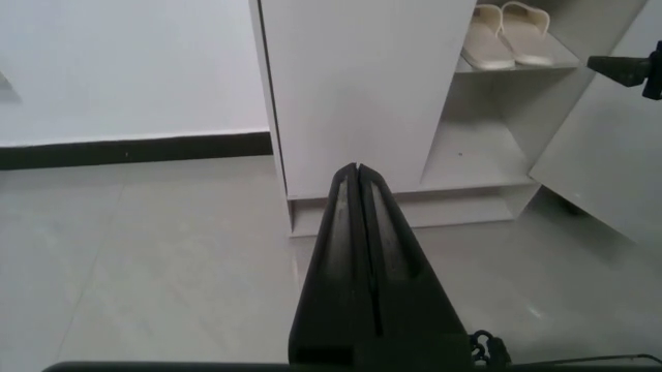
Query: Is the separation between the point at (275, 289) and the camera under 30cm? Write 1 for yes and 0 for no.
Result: 0
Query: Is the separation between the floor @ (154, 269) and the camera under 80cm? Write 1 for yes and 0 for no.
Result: 1
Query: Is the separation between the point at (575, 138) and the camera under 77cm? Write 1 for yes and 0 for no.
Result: 1
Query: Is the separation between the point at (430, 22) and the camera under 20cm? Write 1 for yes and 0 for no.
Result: 0
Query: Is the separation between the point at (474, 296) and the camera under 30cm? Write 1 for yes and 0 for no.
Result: 0
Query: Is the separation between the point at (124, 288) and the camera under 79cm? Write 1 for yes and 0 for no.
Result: 1
